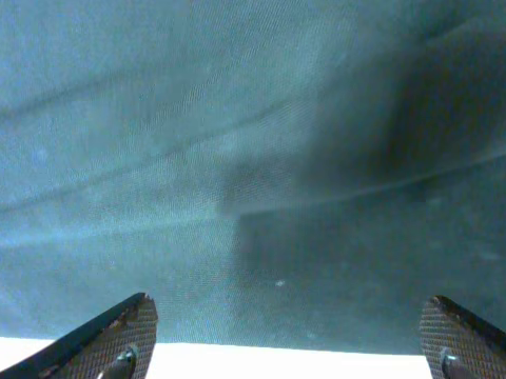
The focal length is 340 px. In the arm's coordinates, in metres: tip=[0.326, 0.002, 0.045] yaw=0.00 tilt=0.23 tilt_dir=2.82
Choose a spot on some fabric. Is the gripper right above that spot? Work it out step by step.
Fabric: at (296, 163)
Spot straight below the gripper: (315, 226)
Error right in the image ≈ -0.009 m
Error up in the image ≈ 0.027 m
Image right, in the arm's axes = (cos(yaw), sin(yaw)) = (cos(0.00), sin(0.00)) = (1.000, 0.000)
Image up, in the arm's axes = (-sin(yaw), cos(yaw)) = (0.000, 1.000)
Move = error right * image right + error up * image up = -0.009 * (1.000, 0.000) + 0.027 * (0.000, 1.000) = (-0.009, 0.027) m
New position = tip + move = (0.326, 0.002) + (-0.009, 0.027) = (0.317, 0.029) m
Distance to move = sqrt((-0.009)^2 + 0.027^2) = 0.028 m
Lined up (within 0.02 m)? 0.028 >= 0.02, so no
